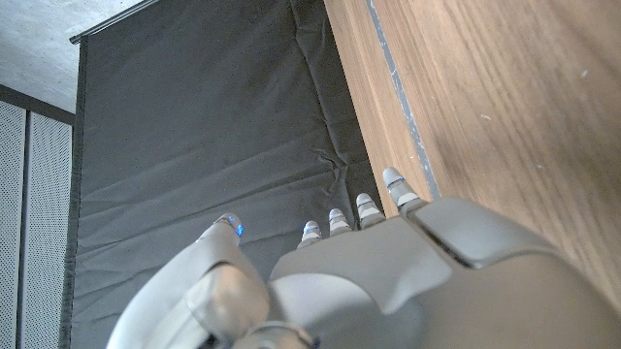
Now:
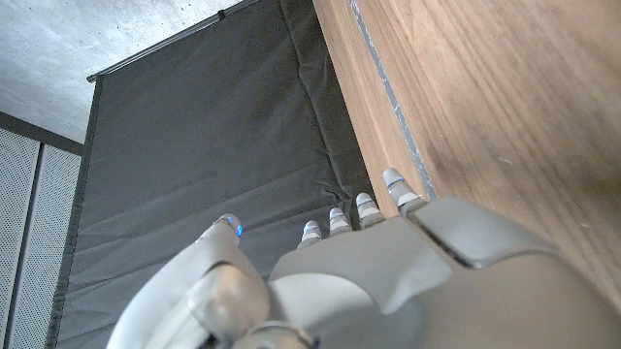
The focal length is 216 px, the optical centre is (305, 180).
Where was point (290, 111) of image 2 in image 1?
[287, 77]
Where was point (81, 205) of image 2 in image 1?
[80, 172]
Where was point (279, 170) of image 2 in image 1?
[277, 137]
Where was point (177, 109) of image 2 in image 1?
[170, 74]
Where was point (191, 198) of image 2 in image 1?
[191, 165]
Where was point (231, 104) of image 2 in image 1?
[226, 69]
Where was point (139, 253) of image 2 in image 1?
[143, 218]
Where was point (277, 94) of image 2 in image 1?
[273, 59]
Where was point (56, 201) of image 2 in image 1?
[51, 170]
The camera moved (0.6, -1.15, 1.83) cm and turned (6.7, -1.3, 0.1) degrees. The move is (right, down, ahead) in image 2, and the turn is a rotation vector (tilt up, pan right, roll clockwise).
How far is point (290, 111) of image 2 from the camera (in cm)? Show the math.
Same point in image 1: (287, 77)
Lens distortion: small, but non-square pixels can throw off triangulation
Estimated depth ≈ 60.9 cm
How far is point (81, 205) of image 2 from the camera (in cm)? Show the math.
Same point in image 1: (80, 172)
Lens distortion: small
Corrected for the turn = (80, 172) rotated by (-6.7, 1.3, -0.1) degrees = (89, 198)
Shift in x = 89 − 81 = 8 px, too small to triangulate
Estimated depth ≈ 65.9 cm
